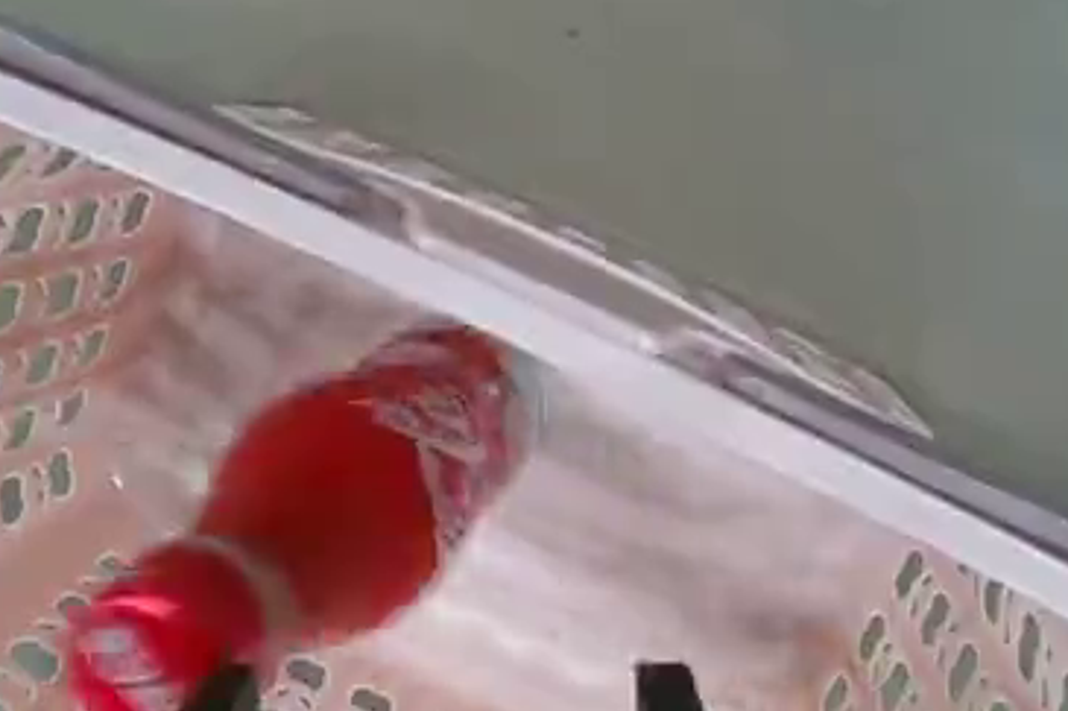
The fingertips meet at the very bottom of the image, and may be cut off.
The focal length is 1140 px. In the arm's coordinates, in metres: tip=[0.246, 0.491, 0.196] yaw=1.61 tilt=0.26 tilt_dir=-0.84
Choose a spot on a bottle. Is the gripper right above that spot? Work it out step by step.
Bottle: pixel (352, 484)
Spot straight below the gripper: (618, 315)
Offset right in the picture ≈ -0.038 m
Offset up in the picture ≈ 0.000 m
Picture right, in the arm's axes = (cos(yaw), sin(yaw)) = (cos(1.61), sin(1.61)) = (-0.039, 0.999)
Picture up, in the arm's axes = (-sin(yaw), cos(yaw)) = (-0.999, -0.039)
Move = offset right × picture right + offset up × picture up = -0.038 × (-0.039, 0.999) + 0.000 × (-0.999, -0.039) = (0.001, -0.038) m
Goal = tip + move = (0.246, 0.491) + (0.001, -0.038) = (0.247, 0.453) m
Distance to move = √(0.001² + (-0.038)²) = 0.038 m
Lined up (within 0.02 m)? 0.038 ≥ 0.02, so no
